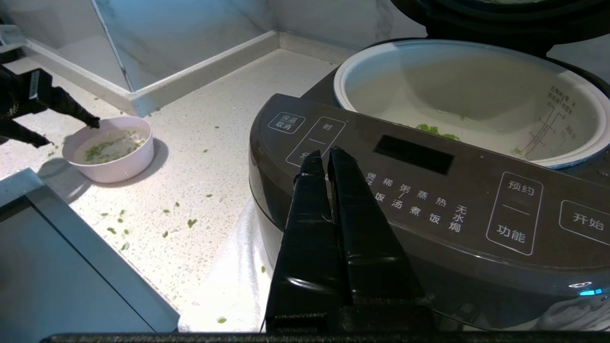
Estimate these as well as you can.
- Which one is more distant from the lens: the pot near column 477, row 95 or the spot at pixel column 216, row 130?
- The spot at pixel column 216, row 130
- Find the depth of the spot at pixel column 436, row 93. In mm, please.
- 371 millimeters
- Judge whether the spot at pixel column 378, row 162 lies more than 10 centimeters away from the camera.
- Yes
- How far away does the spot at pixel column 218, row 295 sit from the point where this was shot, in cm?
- 29.0 centimeters
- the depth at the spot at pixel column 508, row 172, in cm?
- 15.8 centimeters
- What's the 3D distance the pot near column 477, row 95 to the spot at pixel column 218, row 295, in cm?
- 35.9 centimeters
